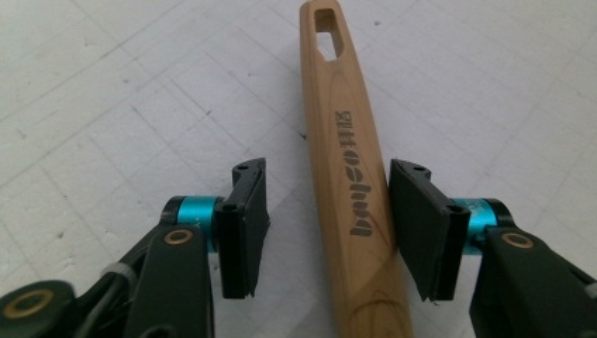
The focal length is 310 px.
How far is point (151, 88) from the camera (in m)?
0.130
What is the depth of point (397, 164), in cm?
8.9
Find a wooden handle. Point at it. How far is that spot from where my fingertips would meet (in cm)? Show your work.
Where the fingertips would meet: at (324, 189), depth ≈ 11.4 cm
Wooden handle: at (345, 152), depth ≈ 9.5 cm
Forward = object depth − fingertip depth = 9.5 − 11.4 = -1.9 cm
Right of the fingertips ≈ 0.5 cm
Down from the fingertips ≈ -1.2 cm
Distance = √(forward² + right² + down²) = √((-1.9)² + 0.5² + (-1.2)²) = 2.3 cm
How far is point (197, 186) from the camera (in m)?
0.114
